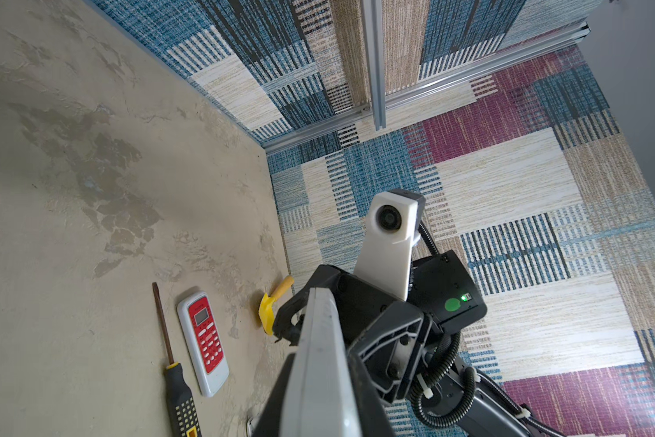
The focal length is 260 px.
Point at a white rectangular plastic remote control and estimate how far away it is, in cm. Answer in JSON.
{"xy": [194, 307], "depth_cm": 37.8}
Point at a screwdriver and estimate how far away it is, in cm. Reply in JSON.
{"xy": [181, 406], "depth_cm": 31.1}
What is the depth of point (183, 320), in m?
0.361
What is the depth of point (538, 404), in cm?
63.6
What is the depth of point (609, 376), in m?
0.607
